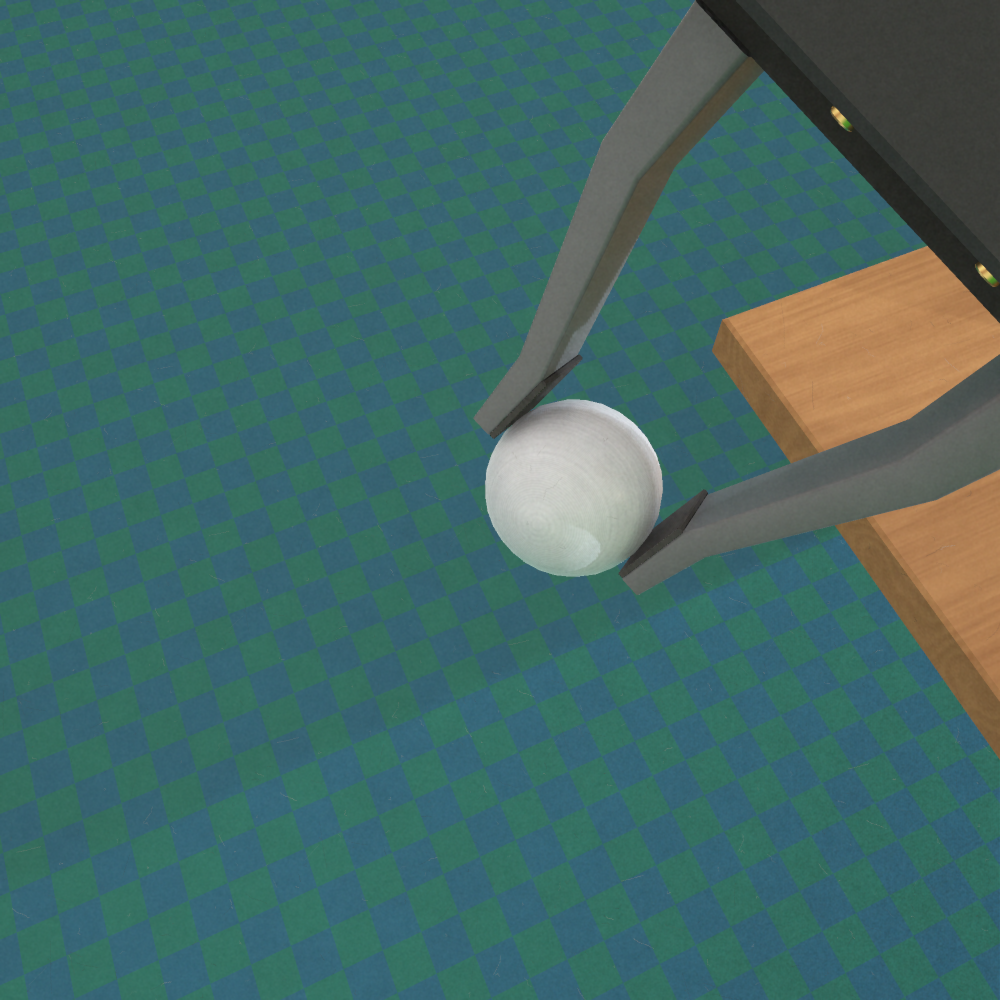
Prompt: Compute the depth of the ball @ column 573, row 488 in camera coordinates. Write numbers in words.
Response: twenty centimetres

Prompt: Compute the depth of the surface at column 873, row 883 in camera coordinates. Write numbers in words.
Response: one hundred eleven centimetres

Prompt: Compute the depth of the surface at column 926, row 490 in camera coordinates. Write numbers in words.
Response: seventeen centimetres

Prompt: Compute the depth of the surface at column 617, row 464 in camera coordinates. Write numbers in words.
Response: twenty centimetres

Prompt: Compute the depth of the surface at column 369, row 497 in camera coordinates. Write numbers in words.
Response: one hundred thirty-seven centimetres

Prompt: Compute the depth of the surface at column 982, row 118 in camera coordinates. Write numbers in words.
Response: thirteen centimetres

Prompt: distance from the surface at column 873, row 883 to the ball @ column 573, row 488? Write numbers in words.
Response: one hundred twelve centimetres

